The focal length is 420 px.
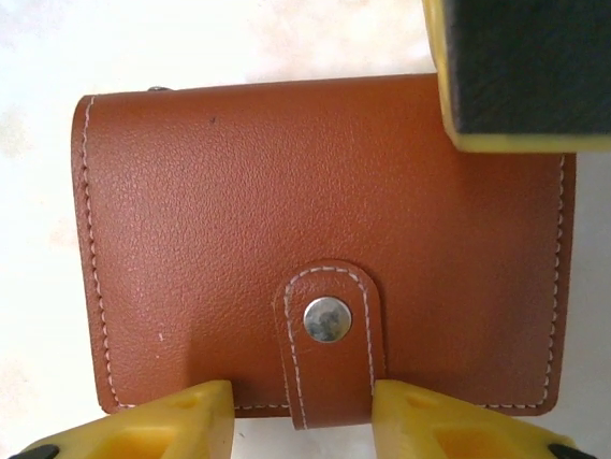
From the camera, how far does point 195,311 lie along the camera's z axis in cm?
9.1

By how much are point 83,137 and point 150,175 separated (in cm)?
1.7

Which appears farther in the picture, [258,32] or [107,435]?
[258,32]

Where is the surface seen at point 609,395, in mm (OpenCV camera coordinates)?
(80, 44, 110)

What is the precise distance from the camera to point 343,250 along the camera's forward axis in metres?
0.088

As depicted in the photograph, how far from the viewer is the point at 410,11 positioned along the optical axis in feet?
0.333

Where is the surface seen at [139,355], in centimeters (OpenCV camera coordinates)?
(-3.8, 2.8, 9.4)

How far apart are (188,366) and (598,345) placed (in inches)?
4.08

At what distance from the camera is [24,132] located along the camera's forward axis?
0.109m

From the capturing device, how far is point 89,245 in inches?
3.59

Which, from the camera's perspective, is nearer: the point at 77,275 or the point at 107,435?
the point at 107,435

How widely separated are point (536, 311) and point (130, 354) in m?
0.089

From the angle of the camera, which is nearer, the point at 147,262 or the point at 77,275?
the point at 147,262

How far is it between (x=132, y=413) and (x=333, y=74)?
85mm

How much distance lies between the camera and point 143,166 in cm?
8.8

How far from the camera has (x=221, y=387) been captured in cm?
8.4

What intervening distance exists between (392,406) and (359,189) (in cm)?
4.2

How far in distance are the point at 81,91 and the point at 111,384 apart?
0.238 ft

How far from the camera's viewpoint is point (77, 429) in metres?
0.068

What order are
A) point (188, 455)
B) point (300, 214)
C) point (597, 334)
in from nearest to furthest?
point (188, 455), point (300, 214), point (597, 334)

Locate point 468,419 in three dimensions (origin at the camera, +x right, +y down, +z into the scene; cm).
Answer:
(2.8, 3.2, 7.0)

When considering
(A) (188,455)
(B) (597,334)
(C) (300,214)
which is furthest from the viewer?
(B) (597,334)

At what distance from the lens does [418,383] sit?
0.092m
